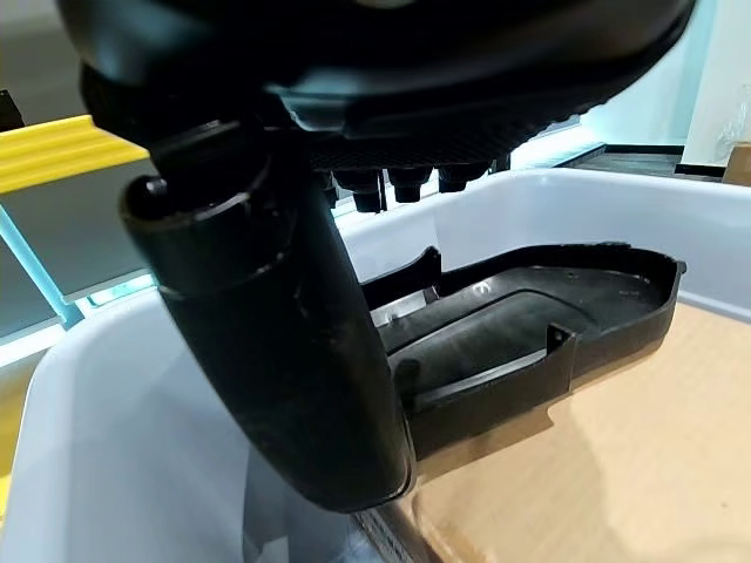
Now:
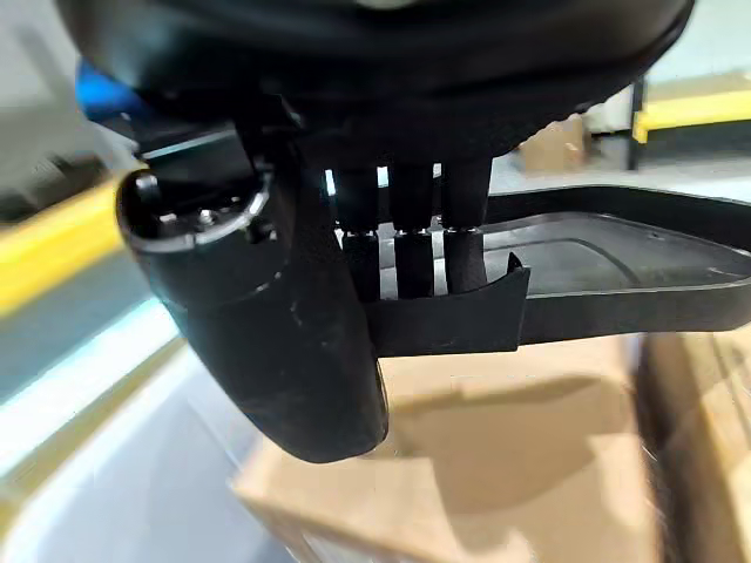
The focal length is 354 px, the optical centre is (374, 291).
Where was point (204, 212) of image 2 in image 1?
moved
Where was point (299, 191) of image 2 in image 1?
on the gripper
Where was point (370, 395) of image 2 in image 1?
on the gripper
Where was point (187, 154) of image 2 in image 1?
on the gripper
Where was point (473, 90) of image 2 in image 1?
on the gripper
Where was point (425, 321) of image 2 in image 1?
moved
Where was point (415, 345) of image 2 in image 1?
moved
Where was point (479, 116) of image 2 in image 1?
on the gripper
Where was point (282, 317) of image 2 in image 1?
on the gripper
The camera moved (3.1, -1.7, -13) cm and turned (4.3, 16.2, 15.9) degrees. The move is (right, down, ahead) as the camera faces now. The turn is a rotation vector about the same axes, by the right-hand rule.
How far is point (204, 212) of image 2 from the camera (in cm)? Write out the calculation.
Same point in image 1: it moved, so can't triangulate
Depth ≈ 5.4 cm
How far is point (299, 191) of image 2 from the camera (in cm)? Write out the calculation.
Same point in image 1: it moves with the camera, so can't triangulate
Depth ≈ 6.1 cm
